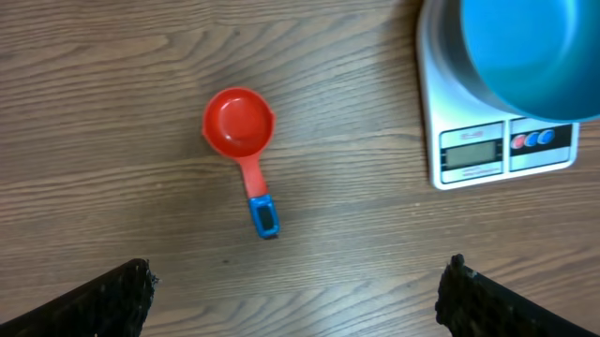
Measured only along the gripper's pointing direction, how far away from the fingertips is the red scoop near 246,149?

Around 20.3 cm to go.

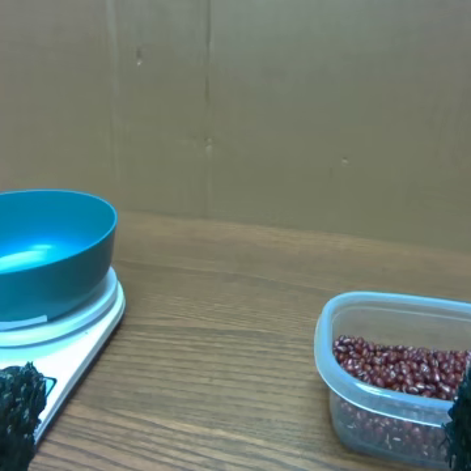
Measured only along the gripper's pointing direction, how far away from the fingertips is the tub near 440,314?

Around 20.8 cm to go.

